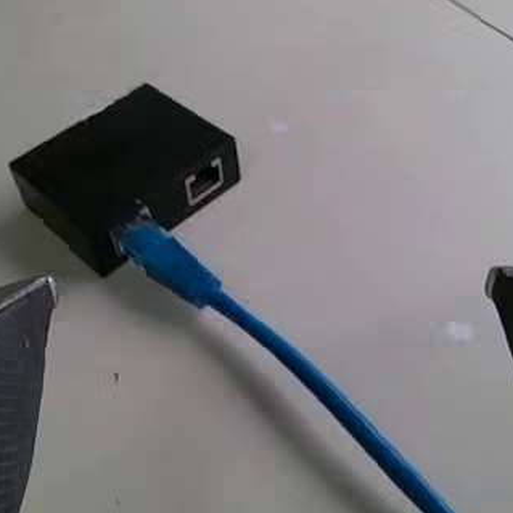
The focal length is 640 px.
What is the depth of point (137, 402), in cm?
15.0
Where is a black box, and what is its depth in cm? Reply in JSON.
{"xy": [143, 156], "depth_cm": 18.5}
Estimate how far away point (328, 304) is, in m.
0.160
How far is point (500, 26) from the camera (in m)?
0.231
